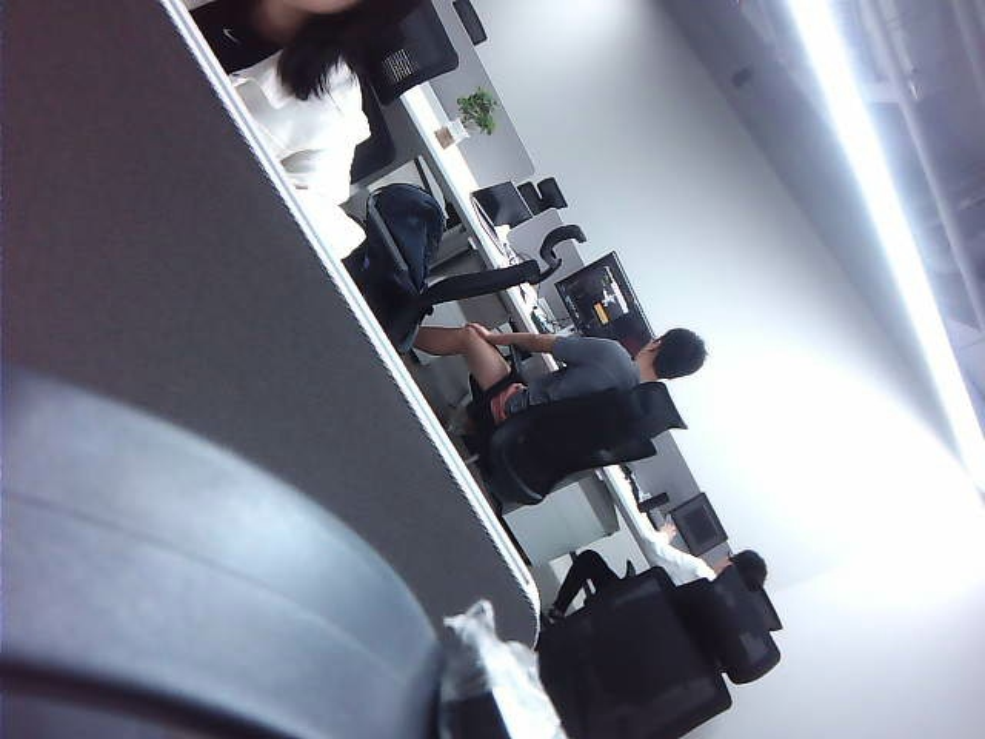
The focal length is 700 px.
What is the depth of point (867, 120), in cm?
383.7
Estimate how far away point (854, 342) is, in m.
4.396
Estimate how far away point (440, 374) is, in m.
3.415
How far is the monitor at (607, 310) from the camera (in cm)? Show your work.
Real size ≈ 34.0 cm
Opposite edges: (575, 327), (636, 297)
Size in the image = √((636 − 575)² + (327 − 297)²) = 68 px
Depth = focal length × real size / size in the image = 700 × 34.0 / 68 = 350.0 cm
